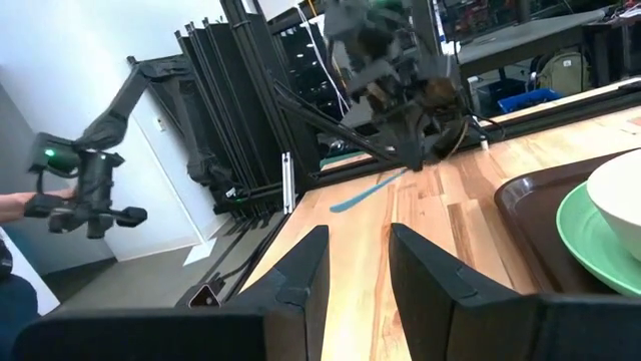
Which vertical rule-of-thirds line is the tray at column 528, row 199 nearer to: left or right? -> Right.
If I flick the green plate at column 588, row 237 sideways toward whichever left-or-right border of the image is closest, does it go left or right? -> Right.
